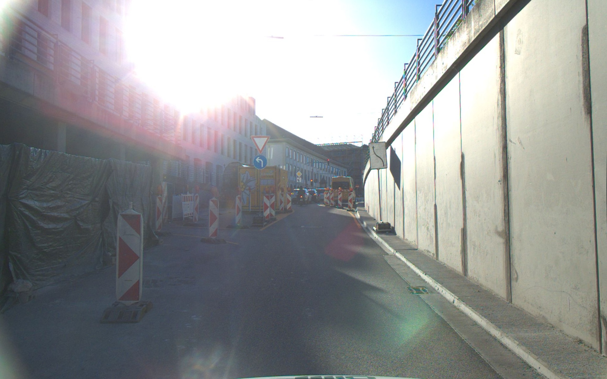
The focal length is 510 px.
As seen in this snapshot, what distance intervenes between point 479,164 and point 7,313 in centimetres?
669

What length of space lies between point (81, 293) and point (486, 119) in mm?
6323

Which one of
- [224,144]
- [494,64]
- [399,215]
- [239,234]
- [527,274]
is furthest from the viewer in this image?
[224,144]

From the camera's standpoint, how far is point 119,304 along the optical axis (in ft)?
20.4

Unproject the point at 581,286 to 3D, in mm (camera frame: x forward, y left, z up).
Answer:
(4900, -2620, -919)

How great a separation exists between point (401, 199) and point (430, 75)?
5.23m

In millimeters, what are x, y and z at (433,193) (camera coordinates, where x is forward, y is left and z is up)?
(10912, -2664, -149)

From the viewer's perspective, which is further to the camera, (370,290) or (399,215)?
(399,215)

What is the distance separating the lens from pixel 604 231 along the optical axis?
14.8 feet

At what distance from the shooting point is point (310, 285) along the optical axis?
819 cm

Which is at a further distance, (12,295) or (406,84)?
(406,84)

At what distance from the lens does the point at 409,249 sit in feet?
40.1

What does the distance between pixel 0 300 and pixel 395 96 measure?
13009mm

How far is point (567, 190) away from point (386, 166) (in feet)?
41.6

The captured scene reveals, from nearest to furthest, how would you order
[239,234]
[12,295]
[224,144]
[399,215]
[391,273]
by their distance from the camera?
1. [12,295]
2. [391,273]
3. [399,215]
4. [239,234]
5. [224,144]

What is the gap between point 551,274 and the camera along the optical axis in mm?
5522

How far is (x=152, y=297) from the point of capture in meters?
6.83

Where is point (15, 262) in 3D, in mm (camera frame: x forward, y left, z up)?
(6889, 3958, -978)

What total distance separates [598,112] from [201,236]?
42.8 ft

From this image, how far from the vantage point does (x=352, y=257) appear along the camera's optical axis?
11.3 m

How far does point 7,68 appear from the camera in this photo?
32.2 ft

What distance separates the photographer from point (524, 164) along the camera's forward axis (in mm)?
6171

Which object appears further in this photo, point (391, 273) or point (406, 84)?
point (406, 84)
